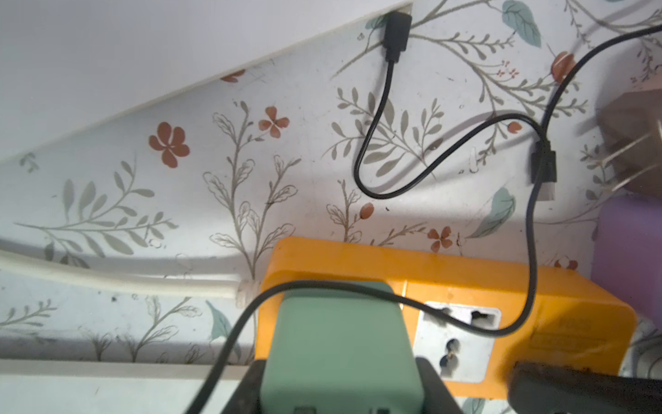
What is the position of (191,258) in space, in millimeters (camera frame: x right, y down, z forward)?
(-63, 22, 143)

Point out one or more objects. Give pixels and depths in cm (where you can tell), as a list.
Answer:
- white cord (67, 274)
- black cable (532, 261)
- orange power strip (562, 308): 11.3 cm
- mint-green charger (338, 346)
- floral bench (263, 175): 13.3 cm

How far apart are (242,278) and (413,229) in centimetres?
8.1

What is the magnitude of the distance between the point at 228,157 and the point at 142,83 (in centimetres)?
3.7

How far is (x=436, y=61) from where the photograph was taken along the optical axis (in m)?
0.121

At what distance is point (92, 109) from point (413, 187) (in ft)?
0.409

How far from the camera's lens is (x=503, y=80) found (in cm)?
12.2

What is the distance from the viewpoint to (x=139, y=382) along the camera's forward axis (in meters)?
0.146

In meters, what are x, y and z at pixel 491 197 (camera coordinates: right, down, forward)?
(0.072, -0.004, 0.134)

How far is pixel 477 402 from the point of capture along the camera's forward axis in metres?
0.161

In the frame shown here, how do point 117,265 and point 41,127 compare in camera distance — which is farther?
point 117,265

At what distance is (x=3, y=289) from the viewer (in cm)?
14.7

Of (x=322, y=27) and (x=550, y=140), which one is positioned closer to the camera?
(x=322, y=27)

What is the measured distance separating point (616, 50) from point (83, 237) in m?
0.238

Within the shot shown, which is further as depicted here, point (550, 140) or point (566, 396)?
point (550, 140)

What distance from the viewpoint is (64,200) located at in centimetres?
13.6

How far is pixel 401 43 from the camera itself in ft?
0.384

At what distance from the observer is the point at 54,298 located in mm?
148
